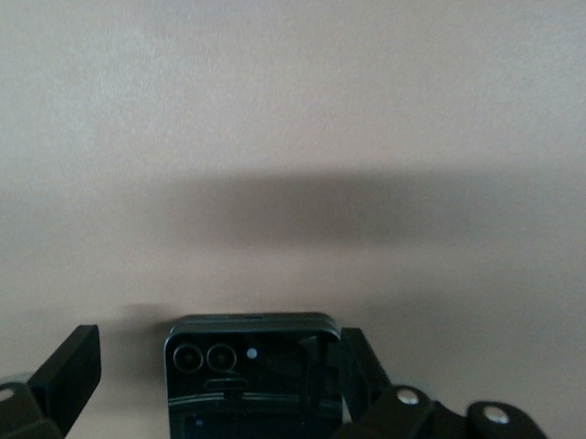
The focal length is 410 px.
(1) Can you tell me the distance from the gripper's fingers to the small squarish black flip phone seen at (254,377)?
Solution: 2.1 centimetres
